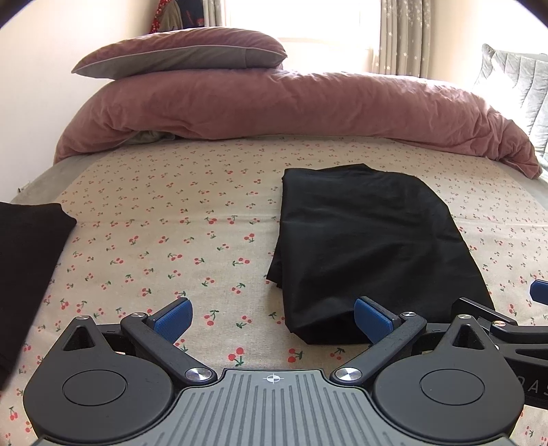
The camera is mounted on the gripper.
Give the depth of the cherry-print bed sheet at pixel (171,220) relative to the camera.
12.9in.
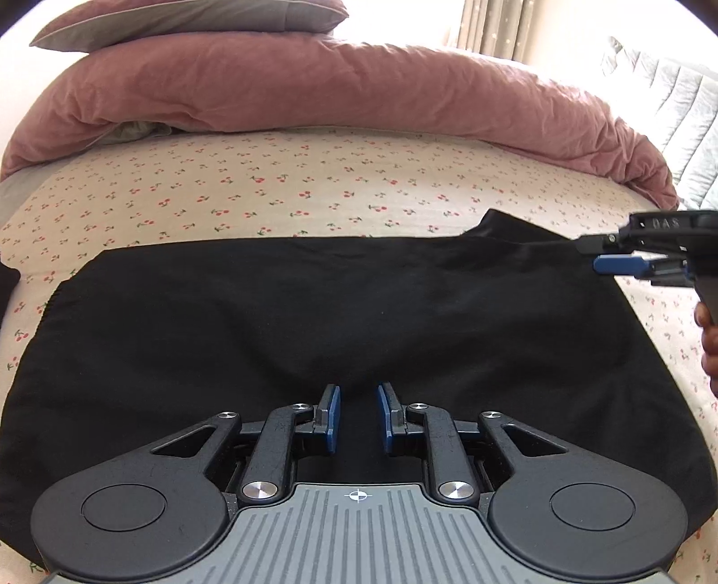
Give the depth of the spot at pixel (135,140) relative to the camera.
17.6in.
